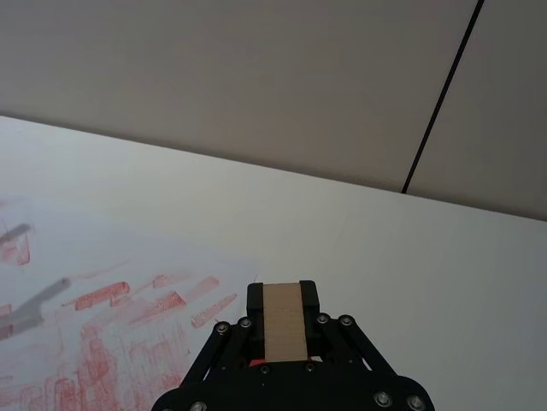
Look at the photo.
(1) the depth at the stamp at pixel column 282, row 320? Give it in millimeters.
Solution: 145 millimeters
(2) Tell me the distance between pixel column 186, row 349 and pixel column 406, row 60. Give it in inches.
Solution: 11.2 inches
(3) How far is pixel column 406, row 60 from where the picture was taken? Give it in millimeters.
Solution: 275 millimeters
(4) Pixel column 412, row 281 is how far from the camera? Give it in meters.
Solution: 0.295 meters
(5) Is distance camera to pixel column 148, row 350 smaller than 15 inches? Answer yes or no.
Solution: Yes
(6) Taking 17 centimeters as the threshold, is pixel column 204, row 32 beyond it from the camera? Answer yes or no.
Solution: Yes
